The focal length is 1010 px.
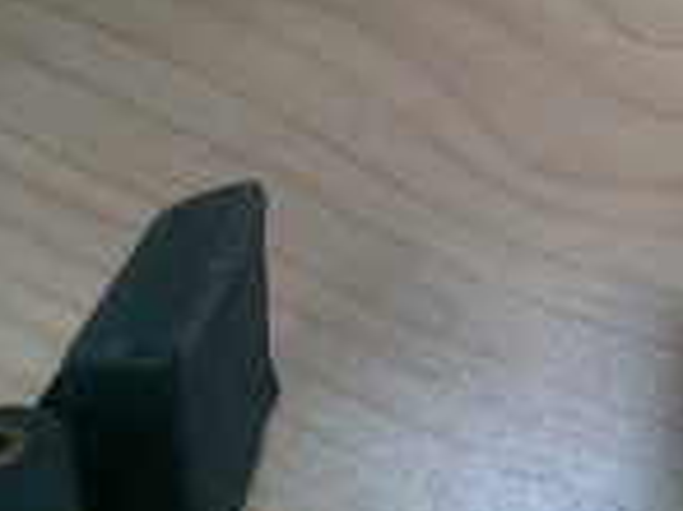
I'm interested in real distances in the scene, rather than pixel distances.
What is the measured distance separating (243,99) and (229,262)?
0.166 feet

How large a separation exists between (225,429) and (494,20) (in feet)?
0.246

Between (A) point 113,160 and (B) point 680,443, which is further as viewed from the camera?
(A) point 113,160

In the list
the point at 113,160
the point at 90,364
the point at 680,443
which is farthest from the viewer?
the point at 113,160

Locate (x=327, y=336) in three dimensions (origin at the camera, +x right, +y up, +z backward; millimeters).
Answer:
(-1, -9, -113)

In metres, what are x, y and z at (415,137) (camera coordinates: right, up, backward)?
(0.009, 0.015, -0.124)

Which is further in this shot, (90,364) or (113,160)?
(113,160)

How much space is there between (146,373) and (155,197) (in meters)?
0.057

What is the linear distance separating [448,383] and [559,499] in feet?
0.055

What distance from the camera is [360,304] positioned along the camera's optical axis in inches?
4.49

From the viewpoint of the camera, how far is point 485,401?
10.8cm

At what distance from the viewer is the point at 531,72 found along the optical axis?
128 mm

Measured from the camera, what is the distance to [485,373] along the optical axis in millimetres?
109

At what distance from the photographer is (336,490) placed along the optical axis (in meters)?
0.105

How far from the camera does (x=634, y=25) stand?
0.427ft

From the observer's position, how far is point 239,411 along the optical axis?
0.272 feet

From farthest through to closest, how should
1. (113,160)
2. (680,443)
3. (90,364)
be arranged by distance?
(113,160) → (680,443) → (90,364)

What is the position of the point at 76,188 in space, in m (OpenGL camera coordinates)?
(-0.032, 0.008, -0.124)

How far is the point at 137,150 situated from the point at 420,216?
3.6 cm

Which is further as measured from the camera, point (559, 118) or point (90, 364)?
point (559, 118)

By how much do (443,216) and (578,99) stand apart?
2.4 cm

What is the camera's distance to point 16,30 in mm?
136

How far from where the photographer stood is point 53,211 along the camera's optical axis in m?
0.123
